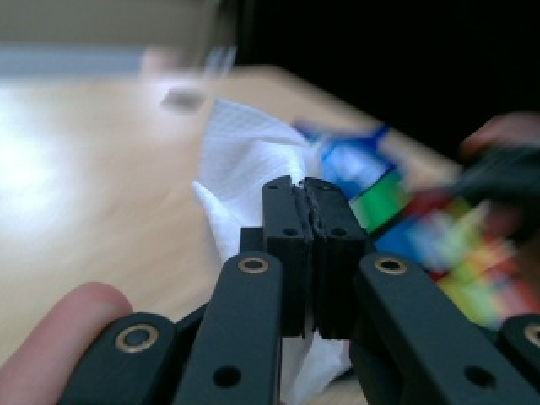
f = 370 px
Can you tell how far the spot at (237, 48) is from the camera (cm)?
=> 145.4
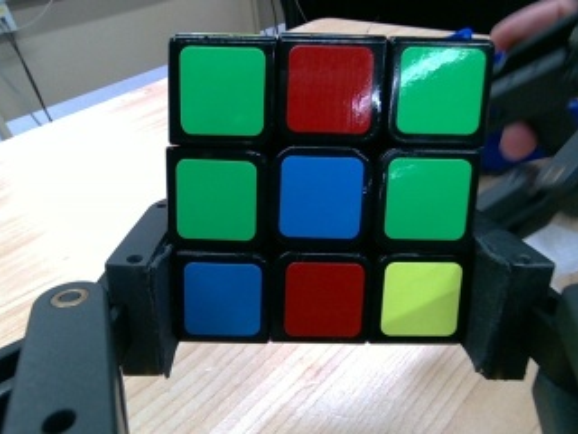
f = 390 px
Can you tell how far the spot at (118, 261) is from the camera (cm)?
=> 7.1
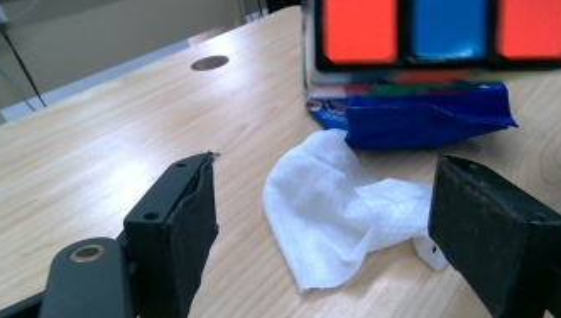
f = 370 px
Can you tell how far the spot at (382, 34) is from the camera (cm)?
=> 8.7
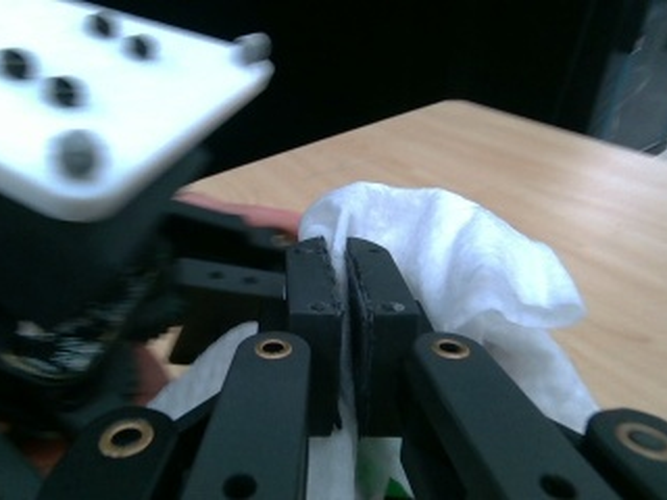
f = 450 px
Can you tell how far the spot at (524, 169) is from the camera (cm)?
=> 45.7
